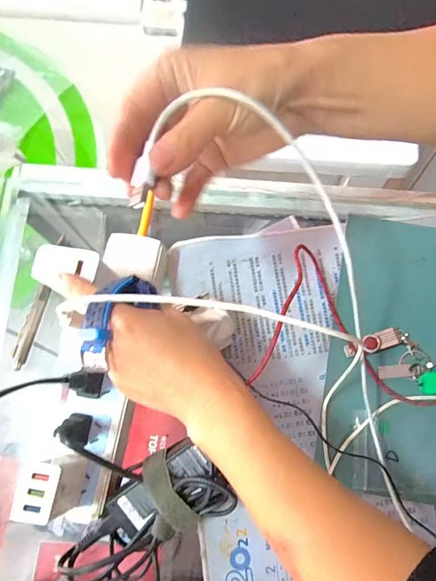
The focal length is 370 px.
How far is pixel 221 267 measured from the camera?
378mm

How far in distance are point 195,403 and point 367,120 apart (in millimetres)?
216

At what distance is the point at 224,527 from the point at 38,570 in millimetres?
307

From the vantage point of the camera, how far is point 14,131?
2.474 feet

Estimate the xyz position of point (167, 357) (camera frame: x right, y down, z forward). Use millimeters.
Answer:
(-32, 48, 244)

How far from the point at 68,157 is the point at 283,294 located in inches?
21.96

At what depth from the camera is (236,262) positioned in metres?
0.38

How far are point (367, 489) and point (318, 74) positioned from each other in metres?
0.32

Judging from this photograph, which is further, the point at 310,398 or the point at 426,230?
the point at 426,230

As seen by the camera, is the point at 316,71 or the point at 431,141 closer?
the point at 316,71

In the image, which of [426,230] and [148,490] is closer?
[148,490]

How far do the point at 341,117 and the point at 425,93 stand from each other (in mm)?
54

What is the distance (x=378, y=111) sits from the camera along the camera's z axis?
0.25m

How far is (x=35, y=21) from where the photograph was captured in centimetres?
95.9

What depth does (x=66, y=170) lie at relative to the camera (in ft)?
1.46

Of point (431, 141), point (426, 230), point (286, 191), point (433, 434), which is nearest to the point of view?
point (431, 141)

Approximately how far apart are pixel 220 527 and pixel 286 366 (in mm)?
158

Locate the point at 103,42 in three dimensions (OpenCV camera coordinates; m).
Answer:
(-0.247, -0.539, 0.971)

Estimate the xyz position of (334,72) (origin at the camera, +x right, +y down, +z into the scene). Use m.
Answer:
(0.071, -0.124, 0.235)

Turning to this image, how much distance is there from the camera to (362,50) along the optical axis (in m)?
0.24

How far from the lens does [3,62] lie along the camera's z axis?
82.2 centimetres

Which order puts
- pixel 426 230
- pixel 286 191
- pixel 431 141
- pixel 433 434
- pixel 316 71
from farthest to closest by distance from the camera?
pixel 286 191 → pixel 426 230 → pixel 433 434 → pixel 431 141 → pixel 316 71

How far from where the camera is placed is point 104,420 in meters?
0.31
